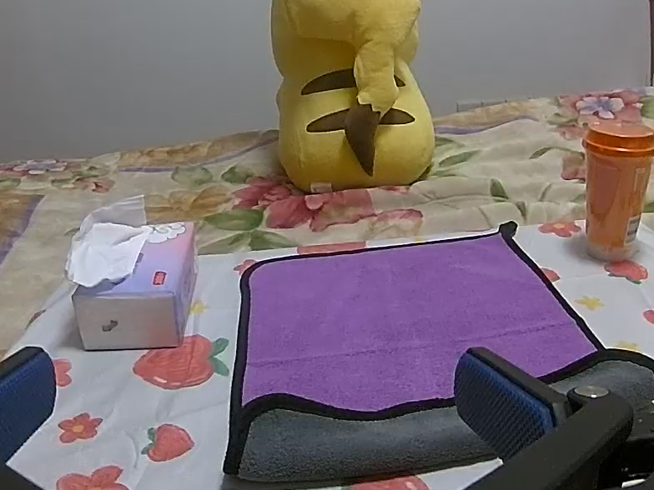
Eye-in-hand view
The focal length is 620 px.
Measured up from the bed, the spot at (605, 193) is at 7.7 cm.
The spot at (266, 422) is 3.4 cm above the bed.
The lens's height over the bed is 27.7 cm.
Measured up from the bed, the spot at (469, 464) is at 0.0 cm.
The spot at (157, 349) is 0.0 cm above the bed.
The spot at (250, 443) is 2.9 cm above the bed.
